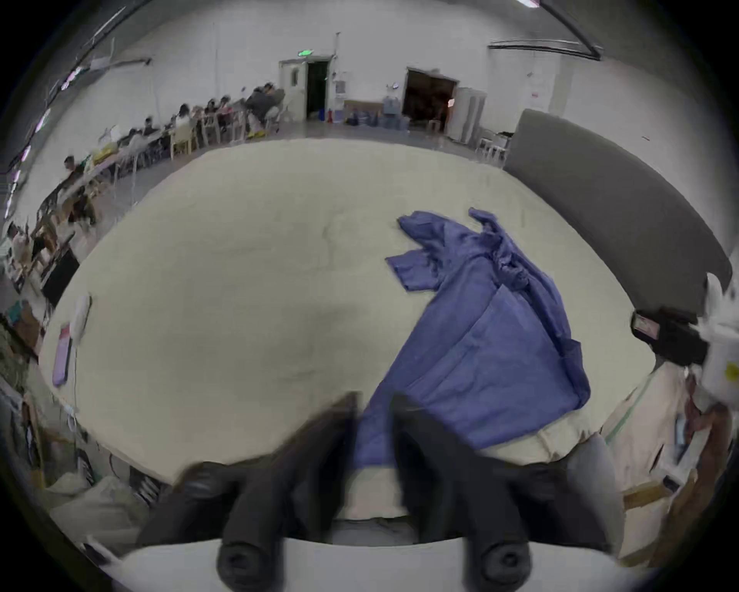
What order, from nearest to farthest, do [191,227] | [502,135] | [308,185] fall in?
[191,227]
[308,185]
[502,135]

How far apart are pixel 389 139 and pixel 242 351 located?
465.6 centimetres

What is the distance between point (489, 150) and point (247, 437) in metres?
6.41

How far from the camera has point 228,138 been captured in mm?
3062

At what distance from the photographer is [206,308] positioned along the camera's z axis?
0.24 metres

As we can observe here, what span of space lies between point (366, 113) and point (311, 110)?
1.86 meters

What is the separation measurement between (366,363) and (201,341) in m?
0.20

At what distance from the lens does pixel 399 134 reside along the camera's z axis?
13.604 feet

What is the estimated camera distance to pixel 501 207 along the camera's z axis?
586 mm

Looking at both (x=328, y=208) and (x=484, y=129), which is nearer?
(x=328, y=208)

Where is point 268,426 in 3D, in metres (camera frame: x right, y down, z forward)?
(-0.096, 0.123, 0.171)

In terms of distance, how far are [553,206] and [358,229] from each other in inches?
44.92

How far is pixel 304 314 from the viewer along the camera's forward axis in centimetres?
25.6

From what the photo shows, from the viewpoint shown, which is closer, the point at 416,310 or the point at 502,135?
the point at 416,310

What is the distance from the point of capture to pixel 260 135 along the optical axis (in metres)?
3.21

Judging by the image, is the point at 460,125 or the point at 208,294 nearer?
the point at 208,294

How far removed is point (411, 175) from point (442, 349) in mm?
576

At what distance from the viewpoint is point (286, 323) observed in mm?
244

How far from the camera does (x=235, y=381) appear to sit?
19.1cm

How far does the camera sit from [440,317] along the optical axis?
0.892 ft

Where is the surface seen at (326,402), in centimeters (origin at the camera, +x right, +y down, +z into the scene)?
(-4.2, 10.4, 19.6)

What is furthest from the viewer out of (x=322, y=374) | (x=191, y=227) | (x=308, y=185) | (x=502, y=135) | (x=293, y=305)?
(x=502, y=135)

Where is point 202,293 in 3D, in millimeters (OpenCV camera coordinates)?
(-235, -4, 249)
